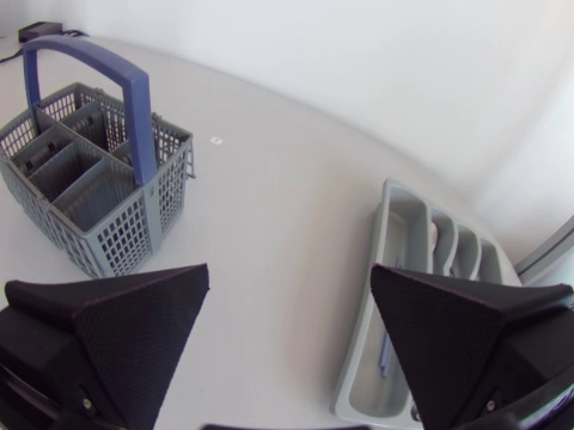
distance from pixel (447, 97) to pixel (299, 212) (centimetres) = 45.7
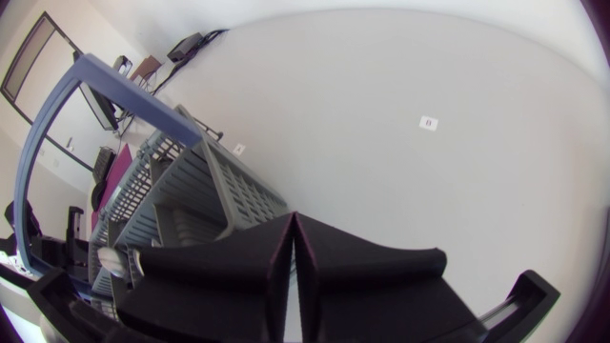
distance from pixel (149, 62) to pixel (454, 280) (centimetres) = 233.5
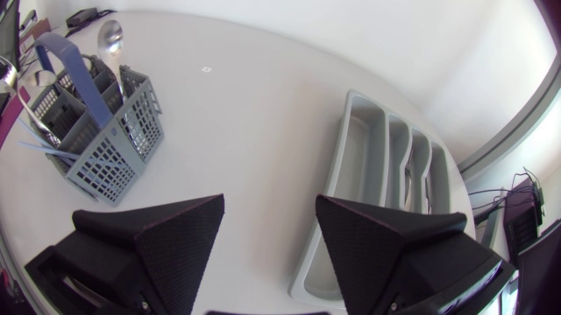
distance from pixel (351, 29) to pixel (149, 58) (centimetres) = 54.5
